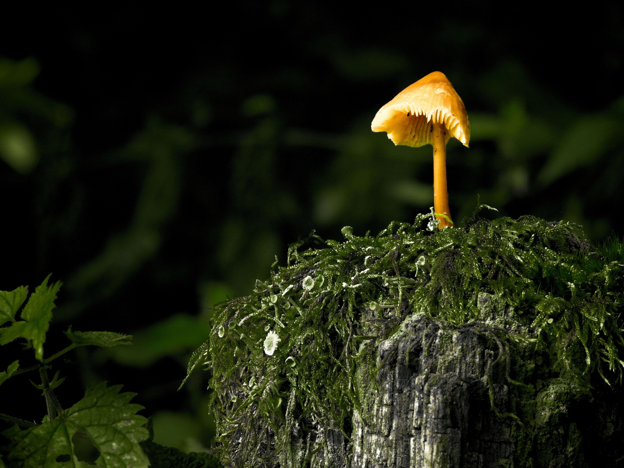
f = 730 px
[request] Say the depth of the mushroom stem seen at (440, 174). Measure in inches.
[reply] 7.9 in.
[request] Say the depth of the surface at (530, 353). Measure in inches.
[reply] 6.3 in.
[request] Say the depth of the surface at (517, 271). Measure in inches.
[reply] 6.7 in.
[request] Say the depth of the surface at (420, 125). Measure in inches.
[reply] 8.9 in.
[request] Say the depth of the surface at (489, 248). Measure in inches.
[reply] 7.0 in.
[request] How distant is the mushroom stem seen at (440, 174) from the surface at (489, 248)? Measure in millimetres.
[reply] 33 mm.
